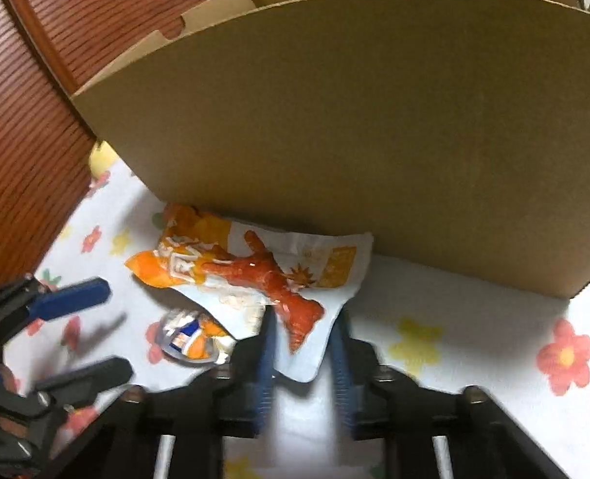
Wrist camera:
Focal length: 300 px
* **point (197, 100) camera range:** 10.0 centimeters
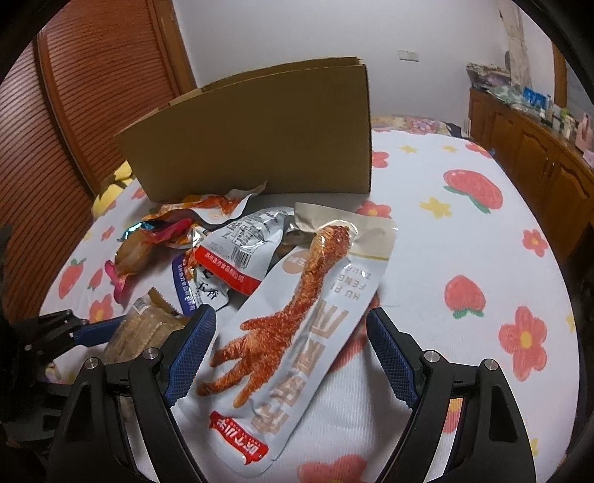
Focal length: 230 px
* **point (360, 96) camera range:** 13.8 centimeters
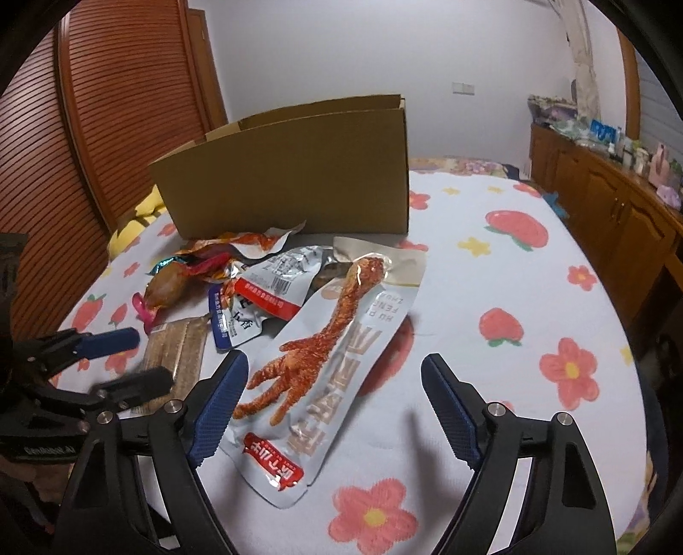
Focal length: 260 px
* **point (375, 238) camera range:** 25.3 centimeters
